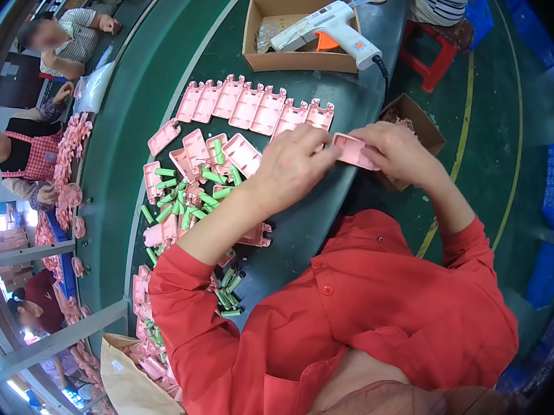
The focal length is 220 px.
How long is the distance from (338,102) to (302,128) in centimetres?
15.4

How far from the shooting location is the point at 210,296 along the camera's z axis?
277 mm

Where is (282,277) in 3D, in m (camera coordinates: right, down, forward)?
(0.012, 0.134, 0.395)

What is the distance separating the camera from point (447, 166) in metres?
1.053

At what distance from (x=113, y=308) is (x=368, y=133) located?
31.71 inches

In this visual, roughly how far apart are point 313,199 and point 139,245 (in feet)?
1.477

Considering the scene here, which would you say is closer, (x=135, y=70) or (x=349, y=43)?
(x=349, y=43)

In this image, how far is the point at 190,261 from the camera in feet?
0.873

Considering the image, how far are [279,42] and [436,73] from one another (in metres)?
1.215

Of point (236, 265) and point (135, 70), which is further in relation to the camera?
point (135, 70)

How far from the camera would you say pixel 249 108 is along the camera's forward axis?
37.2cm

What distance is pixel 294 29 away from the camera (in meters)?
0.290

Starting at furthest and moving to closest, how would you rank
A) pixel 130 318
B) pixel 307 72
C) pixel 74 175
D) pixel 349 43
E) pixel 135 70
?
pixel 74 175 > pixel 130 318 > pixel 135 70 > pixel 307 72 > pixel 349 43

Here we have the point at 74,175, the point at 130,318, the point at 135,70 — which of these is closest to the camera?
the point at 135,70

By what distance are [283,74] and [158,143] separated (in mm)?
313

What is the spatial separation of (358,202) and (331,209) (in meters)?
0.146

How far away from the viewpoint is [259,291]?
0.408 meters

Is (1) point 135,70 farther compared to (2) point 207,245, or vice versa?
(1) point 135,70

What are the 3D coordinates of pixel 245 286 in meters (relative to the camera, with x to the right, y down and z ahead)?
(-0.064, 0.163, 0.415)

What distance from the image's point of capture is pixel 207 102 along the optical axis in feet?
1.280

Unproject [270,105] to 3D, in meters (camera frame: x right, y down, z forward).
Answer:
(-0.011, -0.186, 0.362)

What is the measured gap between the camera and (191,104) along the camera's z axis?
1.299 ft

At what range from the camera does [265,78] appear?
367 mm
